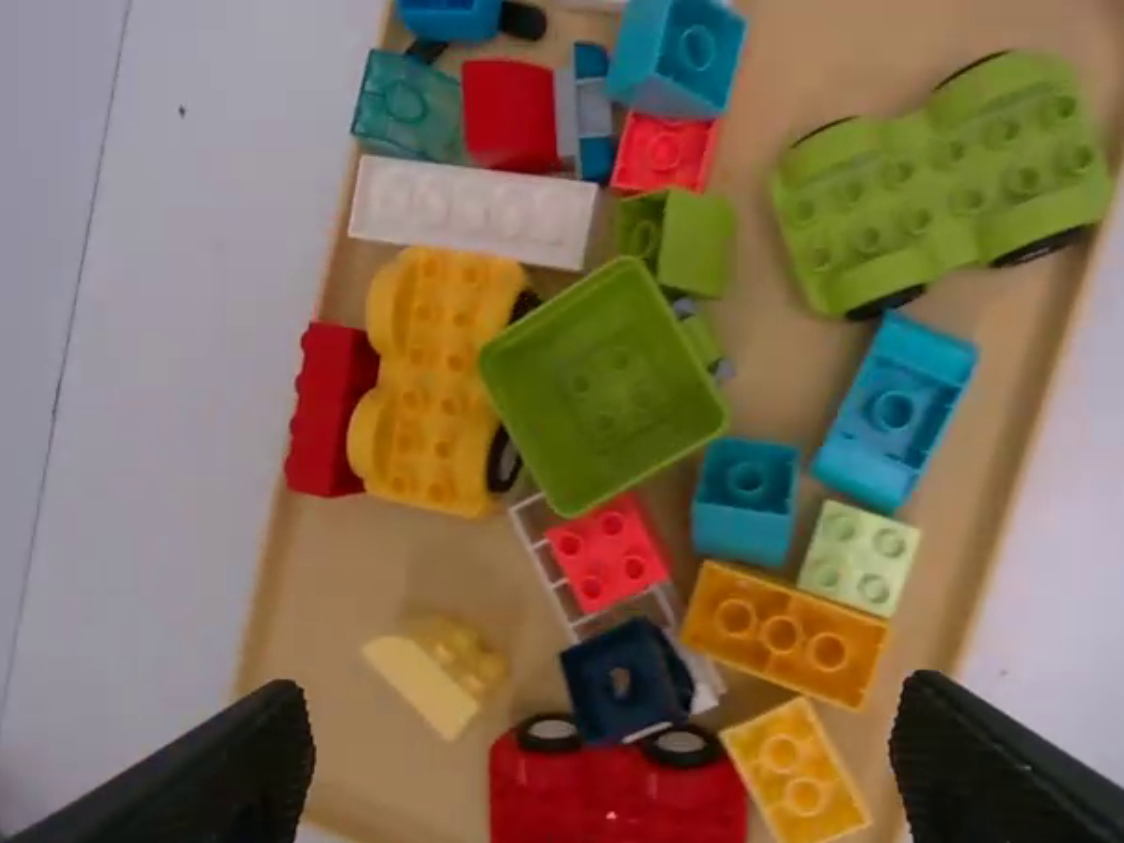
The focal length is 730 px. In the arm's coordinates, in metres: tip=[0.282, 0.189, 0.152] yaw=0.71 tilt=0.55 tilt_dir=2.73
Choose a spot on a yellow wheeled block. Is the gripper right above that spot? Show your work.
Yellow wheeled block: pixel (432, 343)
Going straight down, the gripper lands at: (723, 567)
Offset right in the image ≈ -0.105 m
Offset up in the image ≈ 0.081 m
Image right, in the arm's axes = (cos(yaw), sin(yaw)) = (cos(0.71), sin(0.71)) = (0.758, 0.652)
Image up, in the arm's axes = (-sin(yaw), cos(yaw)) = (-0.652, 0.758)
Move = offset right × image right + offset up × image up = -0.105 × (0.758, 0.652) + 0.081 × (-0.652, 0.758) = (-0.132, -0.007) m
Goal = tip + move = (0.282, 0.189) + (-0.132, -0.007) = (0.150, 0.182) m
Length of the move = √((-0.132)² + (-0.007)²) = 0.132 m
Lined up (within 0.02 m)? 0.132 ≥ 0.02, so no
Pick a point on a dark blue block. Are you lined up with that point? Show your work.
Dark blue block: pixel (626, 680)
Going straight down, the gripper lands at: (723, 567)
Offset right in the image ≈ -0.033 m
Offset up in the image ≈ -0.039 m
Image right, in the arm's axes = (cos(yaw), sin(yaw)) = (cos(0.71), sin(0.71)) = (0.758, 0.652)
Image up, in the arm's axes = (-sin(yaw), cos(yaw)) = (-0.652, 0.758)
Move = offset right × image right + offset up × image up = -0.033 × (0.758, 0.652) + (-0.039) × (-0.652, 0.758) = (0.000, -0.051) m
Goal = tip + move = (0.282, 0.189) + (0.000, -0.051) = (0.282, 0.138) m
Length of the move = √(0.000² + (-0.051)²) = 0.051 m
Lined up (within 0.02 m)? 0.051 ≥ 0.02, so no
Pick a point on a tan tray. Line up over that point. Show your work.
Tan tray: pixel (1031, 399)
Going straight down, the gripper lands at: (723, 567)
Offset right in the image ≈ 0.103 m
Offset up in the image ≈ 0.058 m
Image right, in the arm's axes = (cos(yaw), sin(yaw)) = (cos(0.71), sin(0.71)) = (0.758, 0.652)
Image up, in the arm's axes = (-sin(yaw), cos(yaw)) = (-0.652, 0.758)
Move = offset right × image right + offset up × image up = 0.103 × (0.758, 0.652) + 0.058 × (-0.652, 0.758) = (0.040, 0.111) m
Goal = tip + move = (0.282, 0.189) + (0.040, 0.111) = (0.322, 0.300) m
Length of the move = √(0.040² + 0.111²) = 0.118 m
Lined up before the move (within 0.02 m)? 0.118 ≥ 0.02, so no
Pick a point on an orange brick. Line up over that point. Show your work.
Orange brick: pixel (788, 639)
Going straight down, the gripper lands at: (723, 567)
Offset right in the image ≈ 0.022 m
Offset up in the image ≈ -0.024 m
Image right, in the arm's axes = (cos(yaw), sin(yaw)) = (cos(0.71), sin(0.71)) = (0.758, 0.652)
Image up, in the arm's axes = (-sin(yaw), cos(yaw)) = (-0.652, 0.758)
Move = offset right × image right + offset up × image up = 0.022 × (0.758, 0.652) + (-0.024) × (-0.652, 0.758) = (0.032, -0.004) m
Goal = tip + move = (0.282, 0.189) + (0.032, -0.004) = (0.314, 0.185) m
Length of the move = √(0.032² + (-0.004)²) = 0.032 m
Lined up before the move (within 0.02 m)? 0.032 ≥ 0.02, so no
